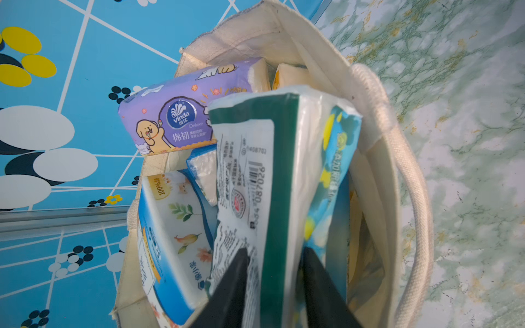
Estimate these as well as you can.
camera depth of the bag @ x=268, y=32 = 6 inches
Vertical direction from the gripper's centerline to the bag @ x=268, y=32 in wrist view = up
